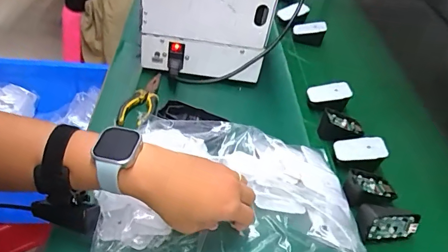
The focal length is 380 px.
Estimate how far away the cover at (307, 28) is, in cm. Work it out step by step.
Edges: (292, 29), (327, 26)
True size: about 7.7 cm
Size in the image = sqrt((327 - 292)^2 + (29 - 26)^2) = 35 px
Depth = focal length * true size / size in the image = 380 * 7.7 / 35 = 83.6 cm
